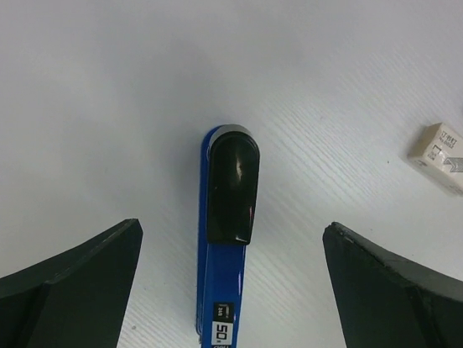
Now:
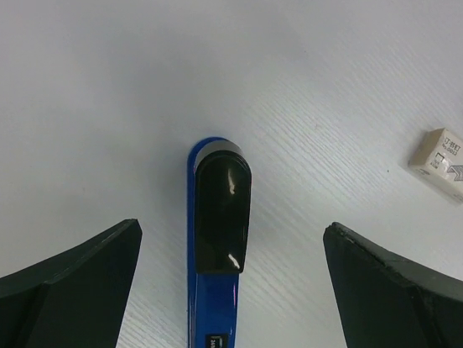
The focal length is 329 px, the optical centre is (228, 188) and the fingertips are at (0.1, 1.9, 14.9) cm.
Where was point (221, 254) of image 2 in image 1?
[230, 226]
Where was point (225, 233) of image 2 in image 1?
[234, 207]
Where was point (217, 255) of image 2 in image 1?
[226, 228]
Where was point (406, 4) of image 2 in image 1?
[408, 7]
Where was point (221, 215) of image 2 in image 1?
[231, 189]
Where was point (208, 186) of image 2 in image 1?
[220, 163]
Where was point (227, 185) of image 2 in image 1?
[237, 163]
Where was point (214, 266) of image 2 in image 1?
[223, 237]
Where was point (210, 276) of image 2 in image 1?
[219, 246]
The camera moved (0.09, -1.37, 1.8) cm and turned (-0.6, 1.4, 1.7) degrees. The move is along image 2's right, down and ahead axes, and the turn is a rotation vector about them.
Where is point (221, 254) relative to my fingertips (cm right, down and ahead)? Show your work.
In image 1: (230, 226)
Lens distortion: small
With the camera's turn undone = (230, 226) rotated by (0.6, -1.4, -1.7) degrees = (223, 223)
Shift in y = 223 - 254 = -31 px
Pixels from centre = 223 - 188 = 35 px
Depth = (focal length * move down - pixels from centre * move ahead) / shift = (329 * (-1.37) - 35 * 1.8) / (-31) = (-450.73 - 63) / (-31) = -513.73 / (-31) = 16.6 cm
Right of the camera = (x - centre x) * depth / focal length = (221 - 228) * 16.6 / 329 = -0.4 cm
Down from the camera = (y - centre y) * depth / focal length = (254 - 188) * 16.6 / 329 = 3.3 cm
Offset = (right, down, depth) - fingertips = (-0.4, 3.3, 16.6) - (0.1, 1.9, 14.9) = (-0.5, 1.4, 1.7) cm
Between the fingers? no
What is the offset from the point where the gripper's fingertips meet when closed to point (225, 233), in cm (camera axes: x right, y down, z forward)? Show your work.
In image 1: (234, 207)
Lens distortion: small
With the camera's turn undone = (234, 207) rotated by (0.6, -1.4, -1.7) degrees = (226, 203)
Shift in y = 203 - 233 = -30 px
Pixels from centre = 203 - 188 = 15 px
Depth = (focal length * move down - pixels from centre * move ahead) / shift = (329 * (-1.37) - 15 * 1.8) / (-30) = (-450.73 - 27) / (-30) = -477.73 / (-30) = 15.9 cm
Right of the camera = (x - centre x) * depth / focal length = (225 - 228) * 15.9 / 329 = -0.1 cm
Down from the camera = (y - centre y) * depth / focal length = (233 - 188) * 15.9 / 329 = 2.2 cm
Offset = (right, down, depth) - fingertips = (-0.1, 2.2, 15.9) - (0.1, 1.9, 14.9) = (-0.2, 0.3, 1.0) cm
Between the fingers? yes
